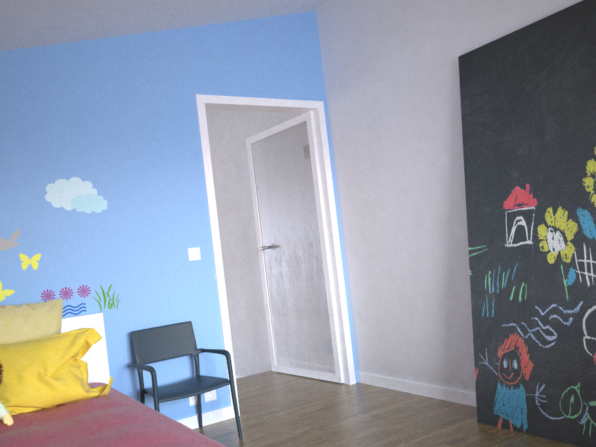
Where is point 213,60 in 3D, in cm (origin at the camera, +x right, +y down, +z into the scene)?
(-57, -110, 387)

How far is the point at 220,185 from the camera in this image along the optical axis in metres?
5.97

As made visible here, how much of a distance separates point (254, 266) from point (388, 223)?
1962 millimetres

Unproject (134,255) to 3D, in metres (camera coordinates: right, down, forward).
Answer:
(-0.99, 0.20, 3.43)

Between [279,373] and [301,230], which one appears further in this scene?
[279,373]

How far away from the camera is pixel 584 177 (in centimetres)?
261

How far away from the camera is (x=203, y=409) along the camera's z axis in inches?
140

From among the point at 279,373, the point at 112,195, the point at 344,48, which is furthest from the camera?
the point at 279,373

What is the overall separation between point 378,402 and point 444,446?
0.91 m

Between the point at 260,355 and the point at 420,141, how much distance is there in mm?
2868

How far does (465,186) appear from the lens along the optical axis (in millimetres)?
3175

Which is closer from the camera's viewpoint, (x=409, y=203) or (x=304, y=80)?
(x=409, y=203)

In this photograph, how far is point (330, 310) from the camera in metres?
4.28

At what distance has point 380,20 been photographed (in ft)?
12.5

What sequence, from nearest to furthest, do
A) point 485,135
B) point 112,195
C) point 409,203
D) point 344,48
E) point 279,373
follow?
point 485,135 < point 112,195 < point 409,203 < point 344,48 < point 279,373

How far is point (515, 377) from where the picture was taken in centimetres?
286

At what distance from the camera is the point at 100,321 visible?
10.5ft

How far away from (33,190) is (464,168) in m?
2.40

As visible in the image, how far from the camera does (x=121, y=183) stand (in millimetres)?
3435

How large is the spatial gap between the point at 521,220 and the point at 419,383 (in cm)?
139

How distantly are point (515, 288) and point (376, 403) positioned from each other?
126 centimetres

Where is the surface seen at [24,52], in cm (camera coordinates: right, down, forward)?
(-154, -96, 322)
